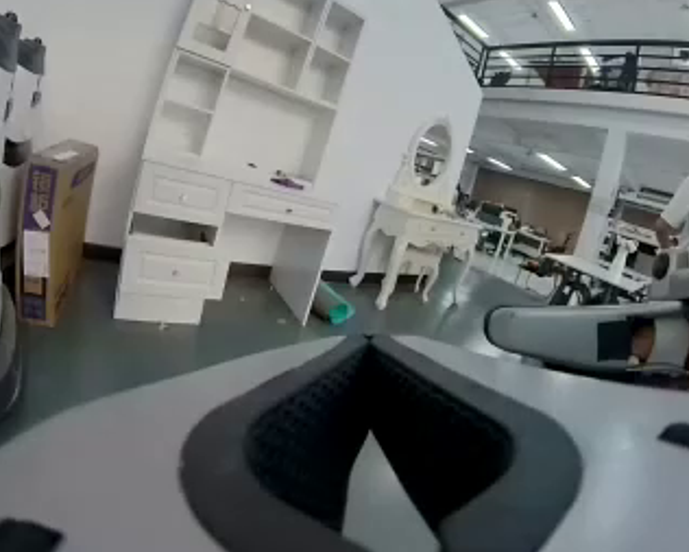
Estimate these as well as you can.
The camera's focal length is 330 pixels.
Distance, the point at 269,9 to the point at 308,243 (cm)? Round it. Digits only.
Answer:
145
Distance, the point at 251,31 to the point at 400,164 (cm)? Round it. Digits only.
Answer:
152
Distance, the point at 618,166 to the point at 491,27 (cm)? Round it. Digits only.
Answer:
331
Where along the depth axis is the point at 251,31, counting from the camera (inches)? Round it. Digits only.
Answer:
60
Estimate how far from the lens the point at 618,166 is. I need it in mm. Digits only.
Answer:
3106
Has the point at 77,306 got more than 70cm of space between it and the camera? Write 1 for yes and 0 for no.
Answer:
1
